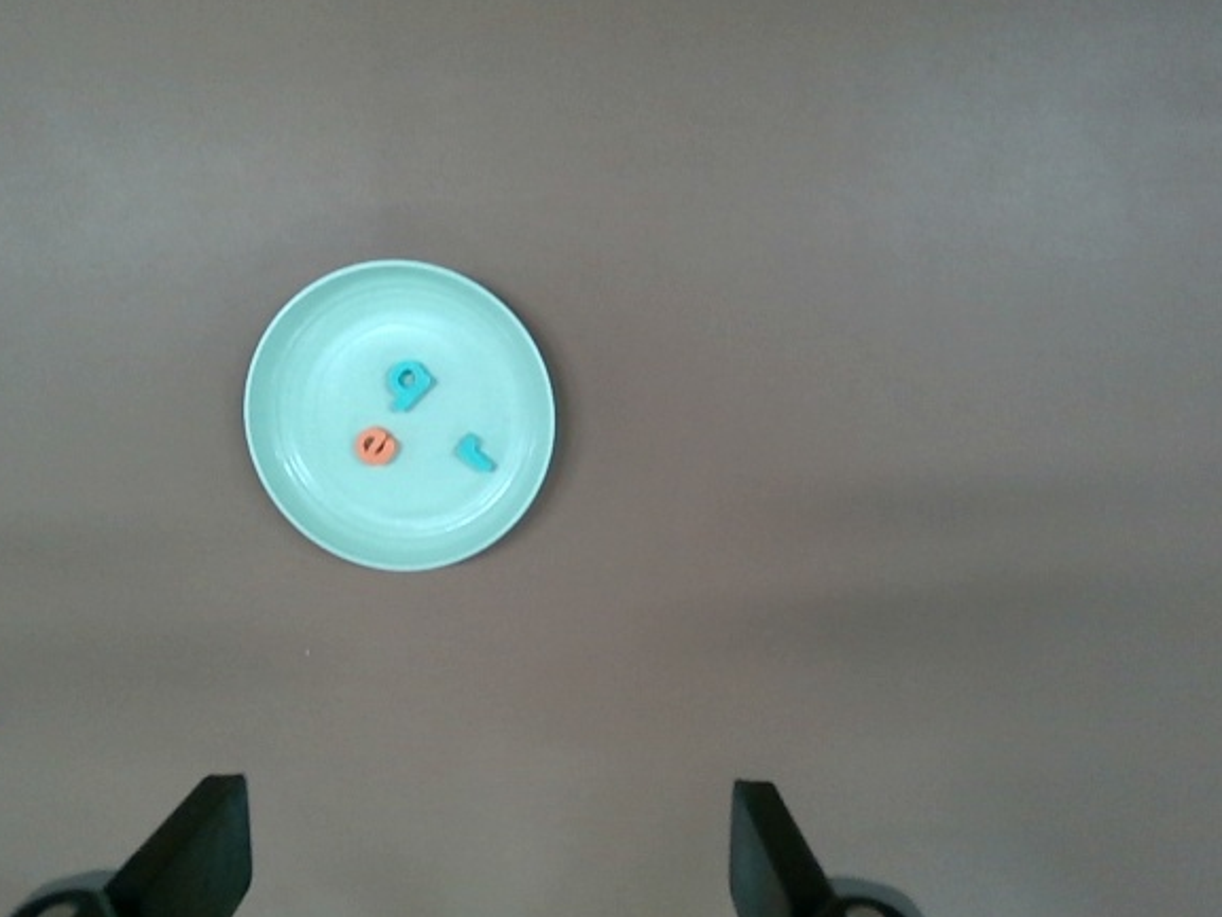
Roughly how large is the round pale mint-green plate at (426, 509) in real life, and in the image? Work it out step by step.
Physical size ≈ 19.7 cm
Edge pixels: (288, 304), (510, 526)
Size in the image = sqrt((510 - 288)^2 + (526 - 304)^2) = 314 px
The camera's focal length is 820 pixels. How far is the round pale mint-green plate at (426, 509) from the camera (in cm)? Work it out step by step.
Depth = focal length * physical size / size in the image = 820 * 19.7 / 314 = 51.4 cm
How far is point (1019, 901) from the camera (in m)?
0.614
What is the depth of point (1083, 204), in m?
0.505
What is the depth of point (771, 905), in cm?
12.0
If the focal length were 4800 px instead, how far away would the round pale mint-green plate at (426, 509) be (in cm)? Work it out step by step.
Depth = focal length * physical size / size in the image = 4800 * 19.7 / 314 = 301.1 cm
